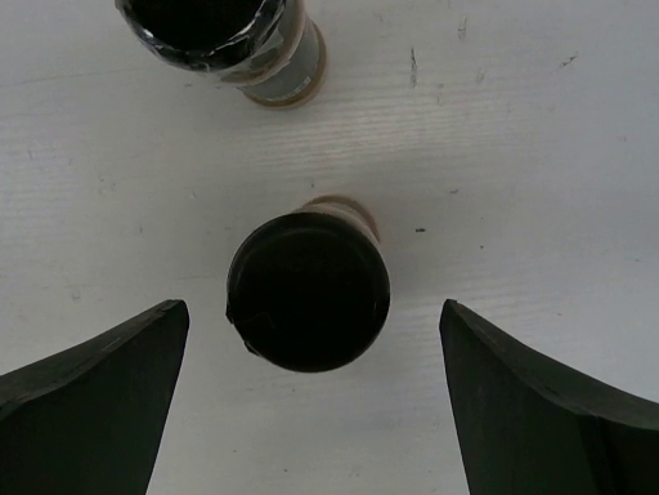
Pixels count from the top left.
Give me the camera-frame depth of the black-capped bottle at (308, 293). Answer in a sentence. Looking through the camera, the black-capped bottle at (308, 293) is about 12.1cm away.
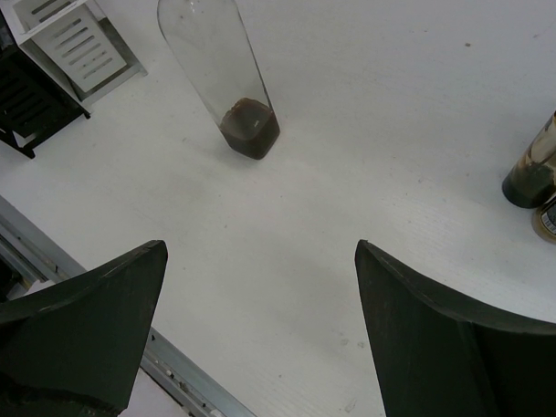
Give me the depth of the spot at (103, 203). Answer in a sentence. Looking through the camera, the spot at (103, 203) is about 46.2cm away.
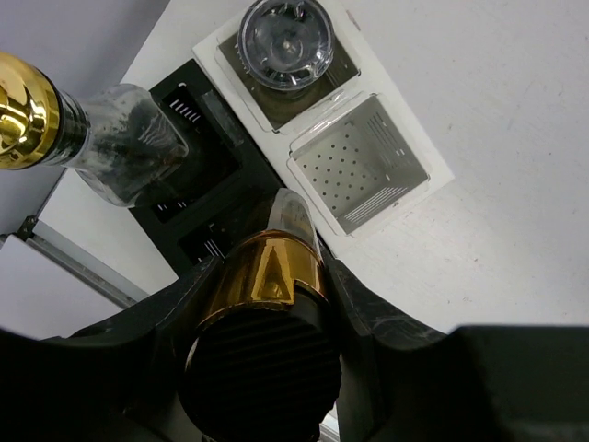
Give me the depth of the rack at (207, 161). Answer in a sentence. Looking through the camera, the rack at (207, 161) is about 26.9cm away.
